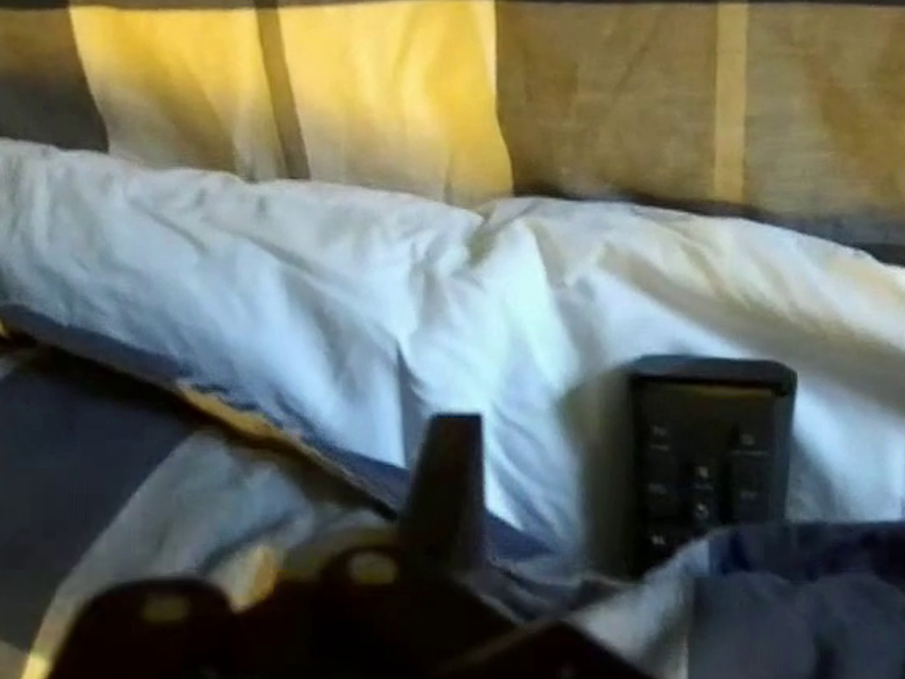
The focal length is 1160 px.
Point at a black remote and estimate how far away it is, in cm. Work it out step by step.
Location: (712, 405)
Opposite edges: (635, 466), (788, 466)
Size in pixels = 788 - 635 = 153 px
Actual size ≈ 4.5 cm
Depth = focal length * actual size / size in pixels = 1160 * 4.5 / 153 = 34.1 cm
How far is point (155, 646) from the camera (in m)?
0.10
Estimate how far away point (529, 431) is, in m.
0.37
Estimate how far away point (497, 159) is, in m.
0.39
